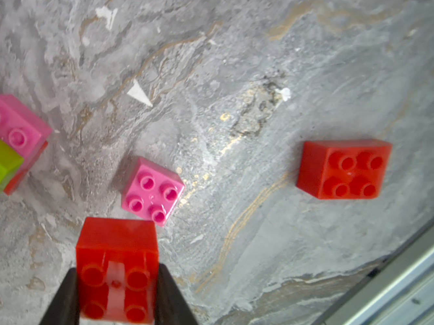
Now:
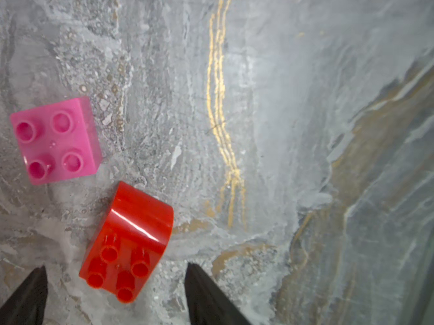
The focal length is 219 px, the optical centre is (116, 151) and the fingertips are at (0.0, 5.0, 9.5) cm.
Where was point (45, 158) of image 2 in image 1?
[143, 202]
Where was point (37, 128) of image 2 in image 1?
[155, 187]
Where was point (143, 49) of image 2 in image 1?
[223, 177]
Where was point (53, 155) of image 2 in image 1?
[151, 205]
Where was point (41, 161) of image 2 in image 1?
[143, 203]
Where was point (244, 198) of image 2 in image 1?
[213, 282]
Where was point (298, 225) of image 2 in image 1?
[227, 313]
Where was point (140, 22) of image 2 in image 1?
[232, 163]
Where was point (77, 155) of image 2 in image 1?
[163, 214]
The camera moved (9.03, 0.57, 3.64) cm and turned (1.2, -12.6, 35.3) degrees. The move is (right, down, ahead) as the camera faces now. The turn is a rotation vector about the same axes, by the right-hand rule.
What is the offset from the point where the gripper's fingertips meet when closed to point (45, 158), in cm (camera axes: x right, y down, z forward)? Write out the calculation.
Match in image 1: (143, 202)
Lens distortion: small
Without the rotation = (143, 202) rotated by (-1.2, 12.6, -35.3) degrees = (220, 168)
Shift in x = 220 - 45 = 175 px
Pixels from centre = 220 - 116 = 104 px
Depth = (focal length * move right - pixels from centre * move ahead) / shift = (219 * 9.03 - 104 * 3.64) / 175 = (1977.57 - 378.56) / 175 = 1599.01 / 175 = 9.1 cm
Right of the camera = (x - centre x) * depth / focal length = (45 - 116) * 9.1 / 219 = -3.0 cm
Down from the camera = (y - centre y) * depth / focal length = (158 - 151) * 9.1 / 219 = 0.3 cm
Offset = (right, down, depth) - fingertips = (-3.0, 0.3, 9.1) - (0.0, 5.0, 9.5) = (-3.0, -4.7, -0.4) cm
Between the fingers? no
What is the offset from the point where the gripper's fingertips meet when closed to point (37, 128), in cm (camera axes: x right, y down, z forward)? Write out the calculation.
Match in image 1: (155, 187)
Lens distortion: small
Without the rotation = (155, 187) rotated by (-1.2, 12.6, -35.3) degrees = (221, 148)
Shift in x = 221 - 37 = 184 px
Pixels from centre = 221 - 116 = 105 px
Depth = (focal length * move right - pixels from centre * move ahead) / shift = (219 * 9.03 - 105 * 3.64) / 184 = (1977.57 - 382.2) / 184 = 1595.37 / 184 = 8.7 cm
Right of the camera = (x - centre x) * depth / focal length = (37 - 116) * 8.7 / 219 = -3.1 cm
Down from the camera = (y - centre y) * depth / focal length = (128 - 151) * 8.7 / 219 = -0.9 cm
Offset = (right, down, depth) - fingertips = (-3.1, -0.9, 8.7) - (0.0, 5.0, 9.5) = (-3.1, -5.9, -0.8) cm
Between the fingers? no
